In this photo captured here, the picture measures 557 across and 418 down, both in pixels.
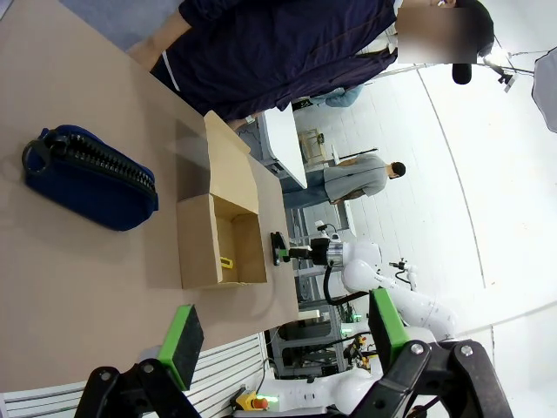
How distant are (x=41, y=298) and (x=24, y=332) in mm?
52

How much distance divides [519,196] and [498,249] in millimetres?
816

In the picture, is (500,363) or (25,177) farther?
(500,363)

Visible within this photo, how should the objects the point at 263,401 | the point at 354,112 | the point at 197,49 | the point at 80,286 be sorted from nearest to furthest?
the point at 80,286 < the point at 197,49 < the point at 263,401 < the point at 354,112

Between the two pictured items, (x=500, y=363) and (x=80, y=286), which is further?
(x=500, y=363)

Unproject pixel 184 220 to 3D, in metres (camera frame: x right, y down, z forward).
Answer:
(-0.193, 0.015, 0.628)

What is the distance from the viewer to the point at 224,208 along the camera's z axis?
746mm

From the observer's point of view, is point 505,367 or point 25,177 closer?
point 25,177

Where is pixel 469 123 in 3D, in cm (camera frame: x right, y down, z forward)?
(281.3, -133.4, 395.0)

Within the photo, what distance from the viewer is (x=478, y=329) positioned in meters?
3.319

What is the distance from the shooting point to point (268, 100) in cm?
85.3

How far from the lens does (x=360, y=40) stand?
2.232 ft

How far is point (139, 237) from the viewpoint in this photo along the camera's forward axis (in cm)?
51.7

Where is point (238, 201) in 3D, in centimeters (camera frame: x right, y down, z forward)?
(-9.6, -2.8, 73.2)

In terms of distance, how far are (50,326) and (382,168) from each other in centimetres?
322.4

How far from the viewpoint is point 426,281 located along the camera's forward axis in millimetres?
3785

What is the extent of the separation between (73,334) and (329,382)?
84.6cm

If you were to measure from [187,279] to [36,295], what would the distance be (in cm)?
32.5

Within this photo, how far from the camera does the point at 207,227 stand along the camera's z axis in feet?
1.982

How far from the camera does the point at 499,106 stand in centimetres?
376.9

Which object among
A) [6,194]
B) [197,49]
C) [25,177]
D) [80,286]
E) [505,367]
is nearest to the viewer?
[6,194]

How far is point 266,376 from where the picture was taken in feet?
3.541

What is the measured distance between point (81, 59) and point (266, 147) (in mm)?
985
